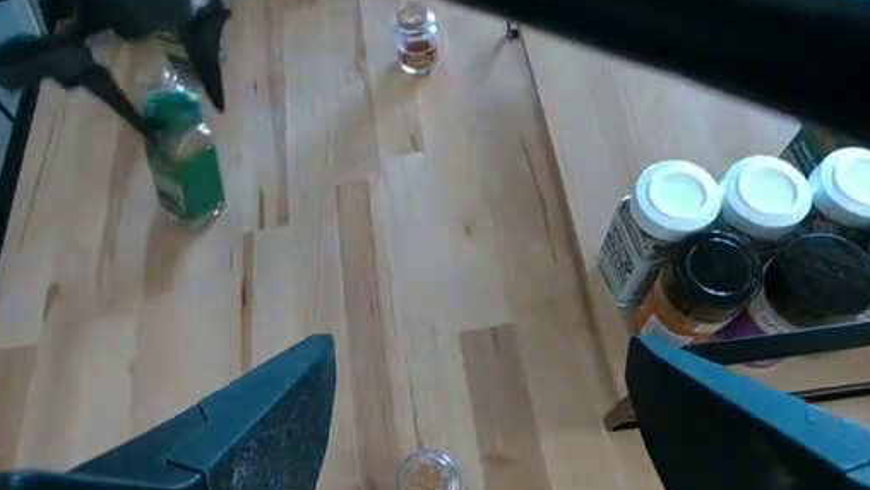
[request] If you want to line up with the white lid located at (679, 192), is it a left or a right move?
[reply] right
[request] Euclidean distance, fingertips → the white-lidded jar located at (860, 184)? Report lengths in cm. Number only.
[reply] 28.8
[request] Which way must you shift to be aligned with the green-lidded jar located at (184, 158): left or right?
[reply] left
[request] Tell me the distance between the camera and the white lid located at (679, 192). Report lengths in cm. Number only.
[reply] 29.9
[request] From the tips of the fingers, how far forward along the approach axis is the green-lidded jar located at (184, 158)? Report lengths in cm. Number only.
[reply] 33.5
